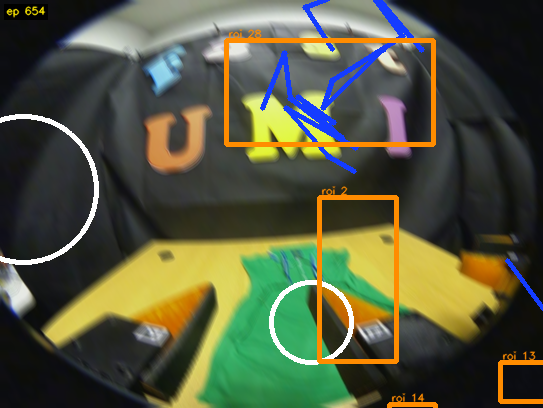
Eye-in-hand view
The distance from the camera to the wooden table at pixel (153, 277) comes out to 42.1 centimetres.
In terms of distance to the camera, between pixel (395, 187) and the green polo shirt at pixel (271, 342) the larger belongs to pixel (395, 187).
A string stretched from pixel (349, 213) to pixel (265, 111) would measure 55.8 centimetres.
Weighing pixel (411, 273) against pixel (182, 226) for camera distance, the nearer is pixel (411, 273).
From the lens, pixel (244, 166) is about 68.0 centimetres away.
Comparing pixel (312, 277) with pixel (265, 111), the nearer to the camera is pixel (312, 277).
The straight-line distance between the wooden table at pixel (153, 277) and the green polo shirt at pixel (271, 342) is 38.6 centimetres.
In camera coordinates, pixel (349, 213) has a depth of 71.1 centimetres.
